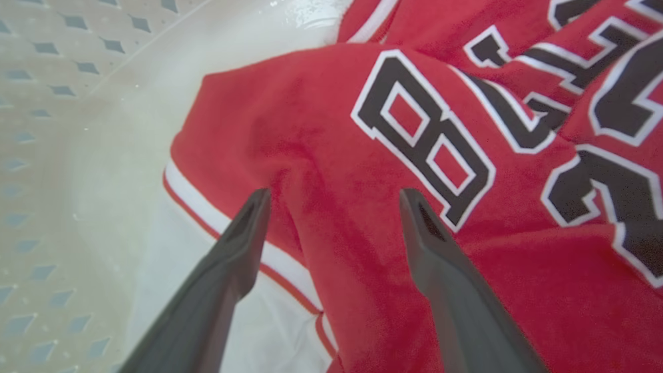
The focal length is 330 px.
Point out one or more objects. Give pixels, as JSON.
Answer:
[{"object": "red jersey", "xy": [333, 113]}]

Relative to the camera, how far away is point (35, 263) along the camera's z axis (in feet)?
0.421

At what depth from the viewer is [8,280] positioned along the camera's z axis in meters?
0.117

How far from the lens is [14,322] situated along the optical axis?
0.112 meters

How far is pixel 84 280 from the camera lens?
143 millimetres

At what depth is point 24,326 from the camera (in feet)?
0.378

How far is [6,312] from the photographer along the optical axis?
11.1cm
